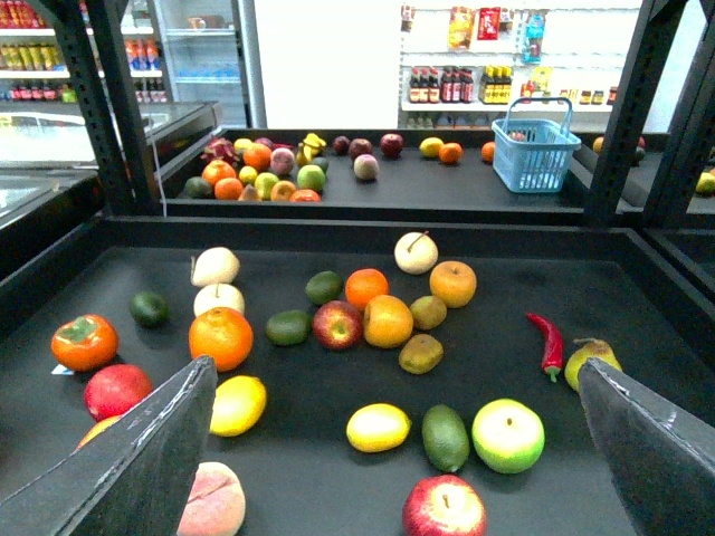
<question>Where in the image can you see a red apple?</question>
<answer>x=444, y=506</answer>
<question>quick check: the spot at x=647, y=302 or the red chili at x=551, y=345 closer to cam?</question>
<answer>red chili at x=551, y=345</answer>
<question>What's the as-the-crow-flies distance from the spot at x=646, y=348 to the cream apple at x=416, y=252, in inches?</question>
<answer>16.9</answer>
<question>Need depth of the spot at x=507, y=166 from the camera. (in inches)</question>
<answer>55.0</answer>
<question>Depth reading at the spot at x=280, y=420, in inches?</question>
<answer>23.7</answer>
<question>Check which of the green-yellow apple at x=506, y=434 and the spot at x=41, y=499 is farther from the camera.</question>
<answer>green-yellow apple at x=506, y=434</answer>
